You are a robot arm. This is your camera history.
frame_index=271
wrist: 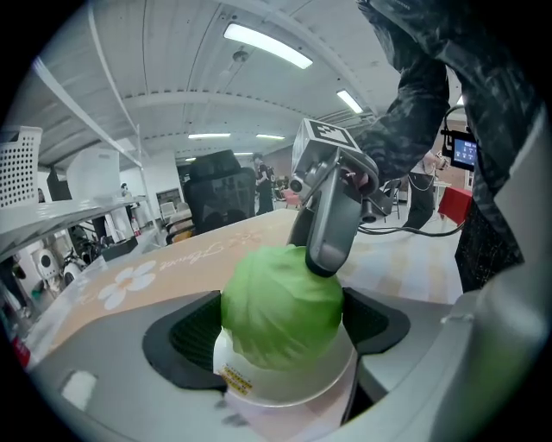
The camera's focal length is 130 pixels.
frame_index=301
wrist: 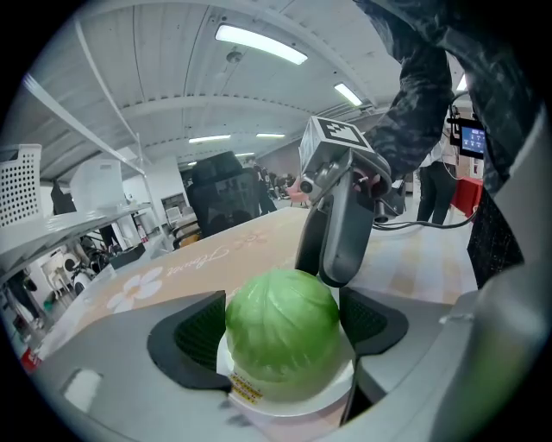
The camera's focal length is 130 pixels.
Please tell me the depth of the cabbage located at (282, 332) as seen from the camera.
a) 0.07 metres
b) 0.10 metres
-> a
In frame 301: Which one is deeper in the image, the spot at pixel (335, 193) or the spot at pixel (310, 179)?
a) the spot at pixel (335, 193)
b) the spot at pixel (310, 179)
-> b
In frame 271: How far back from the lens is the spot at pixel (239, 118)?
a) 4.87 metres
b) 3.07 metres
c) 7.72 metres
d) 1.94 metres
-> b
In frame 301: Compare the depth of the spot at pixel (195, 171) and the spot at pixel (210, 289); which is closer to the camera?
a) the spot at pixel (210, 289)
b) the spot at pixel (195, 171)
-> a
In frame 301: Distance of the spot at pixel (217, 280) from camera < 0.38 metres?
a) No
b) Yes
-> b
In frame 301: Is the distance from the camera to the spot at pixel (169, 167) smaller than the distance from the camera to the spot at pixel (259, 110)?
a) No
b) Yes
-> a
